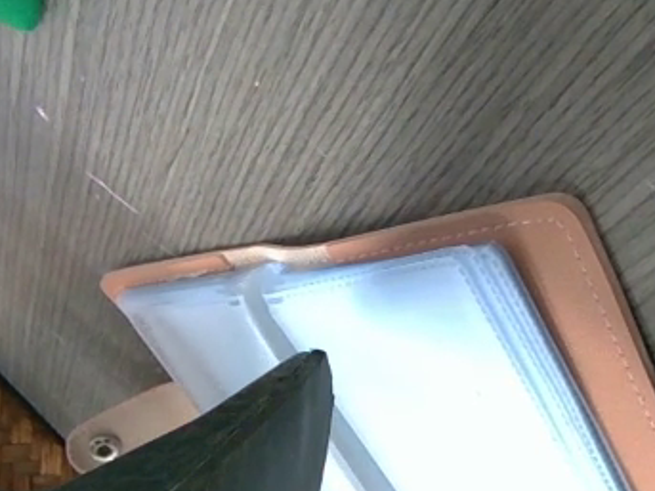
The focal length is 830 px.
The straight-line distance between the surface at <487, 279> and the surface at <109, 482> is 73 mm.
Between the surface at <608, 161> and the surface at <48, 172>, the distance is 165 mm.
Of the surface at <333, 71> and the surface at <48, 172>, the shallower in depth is the surface at <333, 71>.
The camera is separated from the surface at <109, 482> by 95 mm.
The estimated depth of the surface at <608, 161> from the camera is 122 mm.
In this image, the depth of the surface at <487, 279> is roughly 144 mm.
